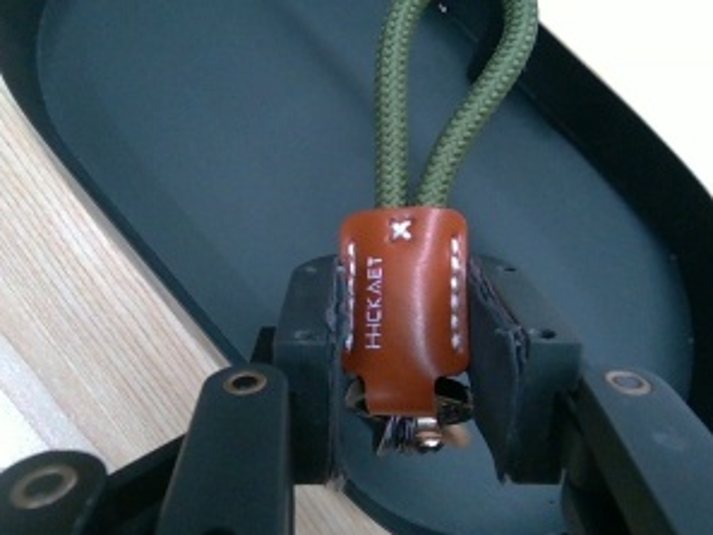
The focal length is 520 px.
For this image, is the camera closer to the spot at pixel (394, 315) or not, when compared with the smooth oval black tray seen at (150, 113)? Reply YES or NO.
YES.
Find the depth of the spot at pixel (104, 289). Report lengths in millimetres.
181 mm.
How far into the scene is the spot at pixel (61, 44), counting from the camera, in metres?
0.201 m.
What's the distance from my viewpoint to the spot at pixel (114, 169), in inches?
7.5 in.
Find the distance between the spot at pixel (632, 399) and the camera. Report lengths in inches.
2.6 in.
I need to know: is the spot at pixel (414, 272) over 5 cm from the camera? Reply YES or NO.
YES.
